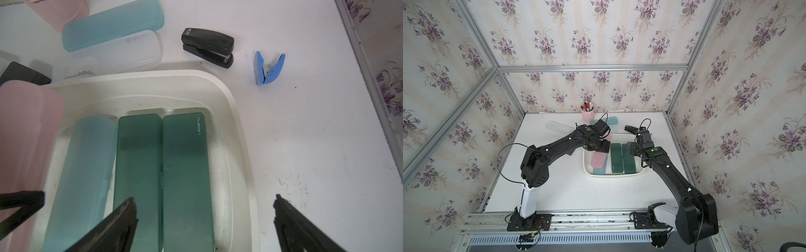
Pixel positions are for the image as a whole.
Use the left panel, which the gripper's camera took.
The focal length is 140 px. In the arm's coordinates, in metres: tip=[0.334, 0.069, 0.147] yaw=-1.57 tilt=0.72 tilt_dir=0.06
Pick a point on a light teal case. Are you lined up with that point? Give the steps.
Light teal case: pixel (83, 174)
Where the gripper would land if lowered vertically: (207, 183)
Gap right in the picture ≈ -0.203 m
Gap up in the picture ≈ 0.009 m
Picture right, in the arm's axes = (cos(yaw), sin(yaw)) = (cos(-1.57), sin(-1.57)) = (0.001, -1.000)
Picture up, in the arm's axes = (-sin(yaw), cos(yaw)) = (1.000, 0.001)
Move = gap right * picture right + gap up * picture up = -0.203 * (0.001, -1.000) + 0.009 * (1.000, 0.001) = (0.009, 0.203) m
Goal = tip + move = (0.334, 0.069) + (0.009, 0.203) = (0.343, 0.272) m
Distance to move = sqrt(0.009^2 + 0.203^2) = 0.203 m
Lined up (within 0.02 m)? 0.203 >= 0.02, so no
